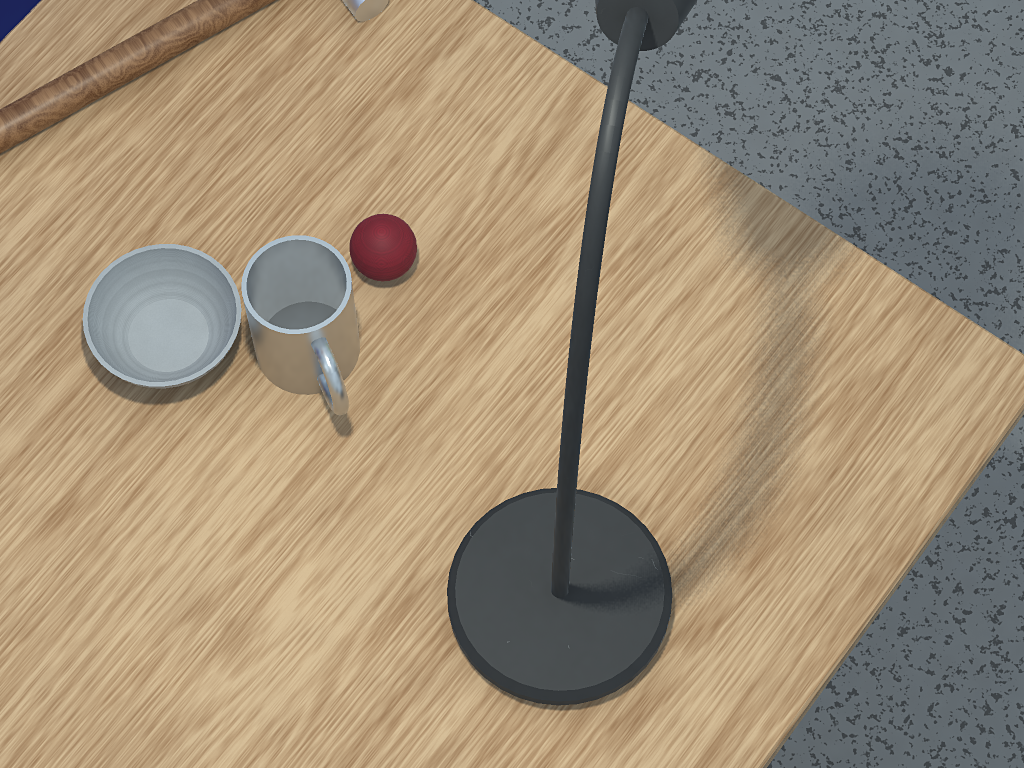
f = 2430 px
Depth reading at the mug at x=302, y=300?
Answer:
~5.1ft
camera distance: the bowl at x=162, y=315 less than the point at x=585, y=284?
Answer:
no
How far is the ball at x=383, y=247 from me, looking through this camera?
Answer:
~5.0ft
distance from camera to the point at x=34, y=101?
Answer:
~5.2ft
